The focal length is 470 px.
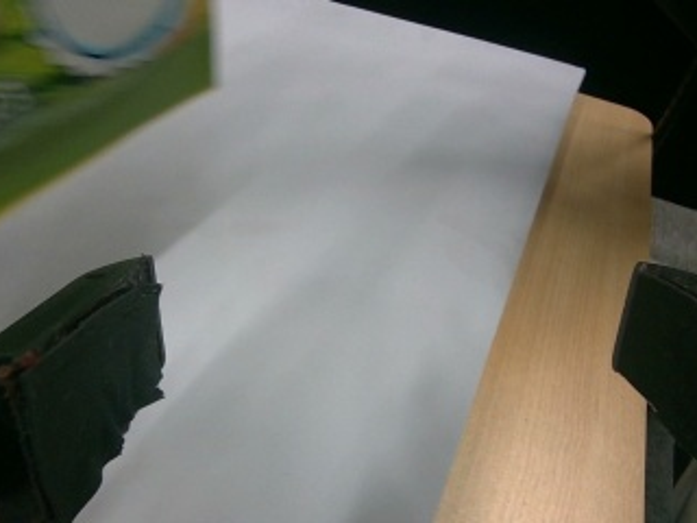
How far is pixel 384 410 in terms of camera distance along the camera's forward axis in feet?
0.582

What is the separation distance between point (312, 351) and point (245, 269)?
54 millimetres

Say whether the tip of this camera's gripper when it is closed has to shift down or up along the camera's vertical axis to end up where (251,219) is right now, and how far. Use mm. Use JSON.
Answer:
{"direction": "up", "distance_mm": 29}

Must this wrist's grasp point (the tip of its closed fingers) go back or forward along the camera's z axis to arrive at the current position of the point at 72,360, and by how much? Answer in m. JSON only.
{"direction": "back", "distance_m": 0.051}

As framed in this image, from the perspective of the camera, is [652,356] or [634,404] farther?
[634,404]

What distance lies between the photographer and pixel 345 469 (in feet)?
0.526

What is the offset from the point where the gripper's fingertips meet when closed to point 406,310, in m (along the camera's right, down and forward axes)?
(0.017, 0.014, 0.099)

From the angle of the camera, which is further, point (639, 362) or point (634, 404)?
point (634, 404)

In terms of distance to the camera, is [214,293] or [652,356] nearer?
[652,356]

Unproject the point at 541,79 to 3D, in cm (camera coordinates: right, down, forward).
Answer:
(16.7, -15.8, 41.1)

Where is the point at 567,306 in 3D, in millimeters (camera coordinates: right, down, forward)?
(117, 24, 253)

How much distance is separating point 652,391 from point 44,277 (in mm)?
219

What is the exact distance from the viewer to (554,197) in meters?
0.322

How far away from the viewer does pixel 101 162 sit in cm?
26.0

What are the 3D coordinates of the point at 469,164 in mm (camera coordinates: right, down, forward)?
(77, -62, 304)

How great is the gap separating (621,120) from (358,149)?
26.9 cm

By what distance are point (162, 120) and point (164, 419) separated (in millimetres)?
203

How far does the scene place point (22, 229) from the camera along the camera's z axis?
21.8 centimetres

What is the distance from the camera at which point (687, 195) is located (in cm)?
118.9

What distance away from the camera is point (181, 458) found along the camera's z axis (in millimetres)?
156

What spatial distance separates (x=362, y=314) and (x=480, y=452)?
0.073 m

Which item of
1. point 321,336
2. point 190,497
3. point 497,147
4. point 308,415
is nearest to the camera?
point 190,497

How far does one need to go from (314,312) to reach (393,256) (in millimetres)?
54

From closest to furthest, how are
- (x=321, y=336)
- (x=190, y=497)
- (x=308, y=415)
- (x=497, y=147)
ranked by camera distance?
(x=190, y=497), (x=308, y=415), (x=321, y=336), (x=497, y=147)

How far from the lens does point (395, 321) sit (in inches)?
8.18

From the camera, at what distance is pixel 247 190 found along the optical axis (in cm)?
25.8

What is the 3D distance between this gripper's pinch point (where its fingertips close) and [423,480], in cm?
8.4
